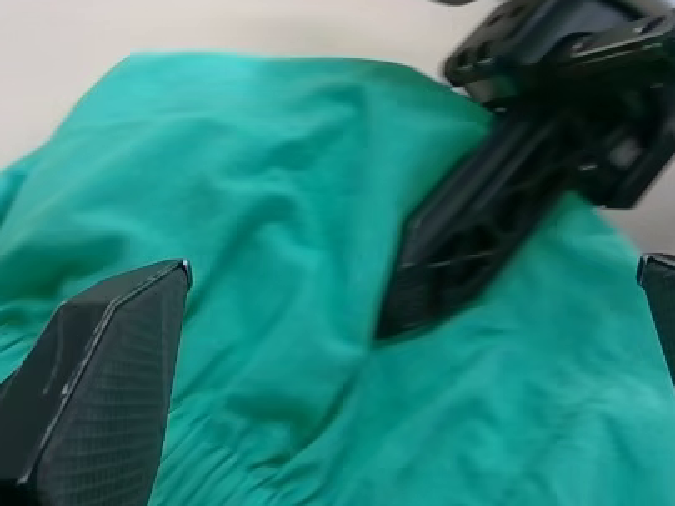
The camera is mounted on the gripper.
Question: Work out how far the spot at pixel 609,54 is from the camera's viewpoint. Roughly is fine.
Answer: Approximately 0.14 m

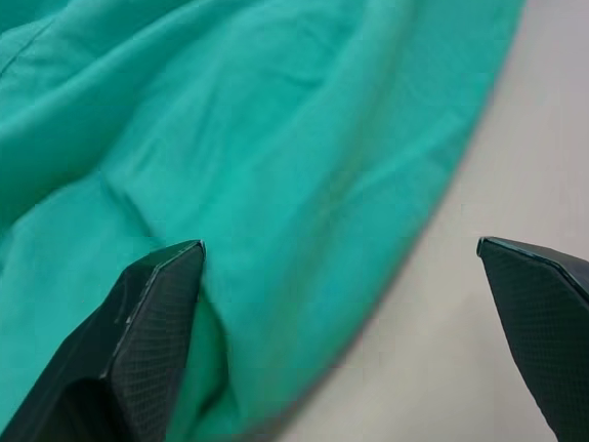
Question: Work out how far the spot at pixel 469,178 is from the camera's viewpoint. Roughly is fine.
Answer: Approximately 0.14 m

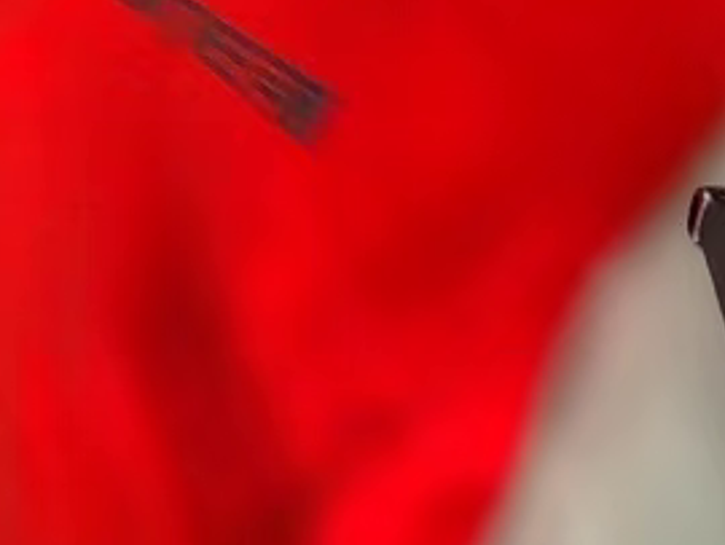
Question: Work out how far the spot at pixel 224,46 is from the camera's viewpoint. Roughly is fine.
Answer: Approximately 0.15 m

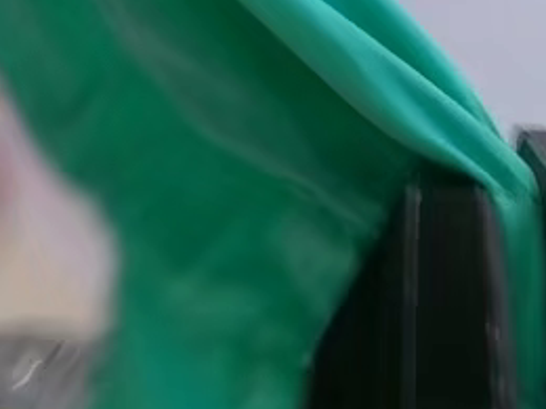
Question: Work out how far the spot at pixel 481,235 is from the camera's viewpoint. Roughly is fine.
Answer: Approximately 0.07 m

